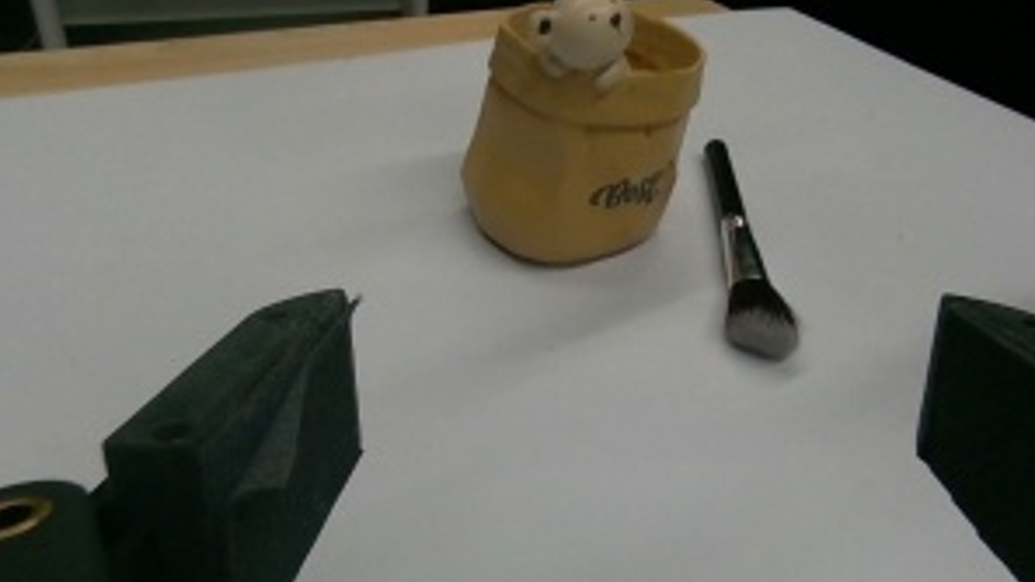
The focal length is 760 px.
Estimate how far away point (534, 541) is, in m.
0.196
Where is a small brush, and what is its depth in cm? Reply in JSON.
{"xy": [761, 315], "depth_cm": 26.2}
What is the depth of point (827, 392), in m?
0.260
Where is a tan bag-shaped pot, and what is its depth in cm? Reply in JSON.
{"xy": [576, 144], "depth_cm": 25.7}
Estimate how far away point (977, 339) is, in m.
0.086
